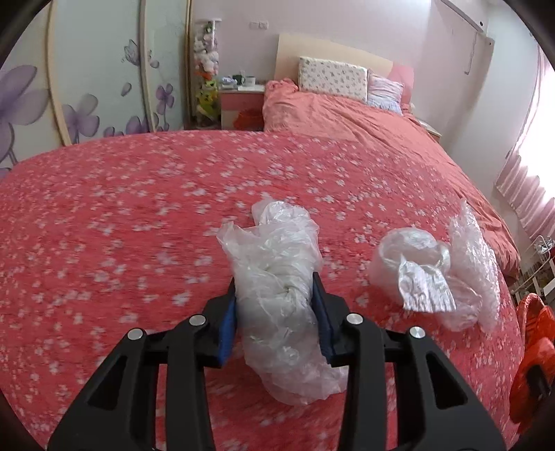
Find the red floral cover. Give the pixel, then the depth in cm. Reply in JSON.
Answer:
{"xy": [104, 243], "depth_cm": 14.7}

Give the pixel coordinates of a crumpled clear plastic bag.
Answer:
(278,250)

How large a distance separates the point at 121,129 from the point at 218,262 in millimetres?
1334

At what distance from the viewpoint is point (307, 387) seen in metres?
0.088

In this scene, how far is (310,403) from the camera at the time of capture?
94 mm

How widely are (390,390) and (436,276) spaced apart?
85 mm

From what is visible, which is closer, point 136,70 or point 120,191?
point 120,191

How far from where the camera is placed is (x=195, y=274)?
14.5 cm

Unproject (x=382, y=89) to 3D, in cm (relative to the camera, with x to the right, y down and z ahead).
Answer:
(104.1, -134.5, 160.1)

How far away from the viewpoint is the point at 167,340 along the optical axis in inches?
2.60

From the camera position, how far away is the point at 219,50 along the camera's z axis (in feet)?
4.909

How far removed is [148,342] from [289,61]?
216.3cm

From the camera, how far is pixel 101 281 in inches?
4.86

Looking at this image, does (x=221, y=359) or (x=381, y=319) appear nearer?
(x=221, y=359)

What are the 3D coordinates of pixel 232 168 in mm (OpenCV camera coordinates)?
(-51, -67, 239)

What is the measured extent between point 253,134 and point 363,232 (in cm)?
22.2

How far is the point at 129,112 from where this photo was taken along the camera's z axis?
97.4cm

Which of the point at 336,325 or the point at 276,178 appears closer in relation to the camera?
the point at 336,325

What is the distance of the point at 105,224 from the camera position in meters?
0.160
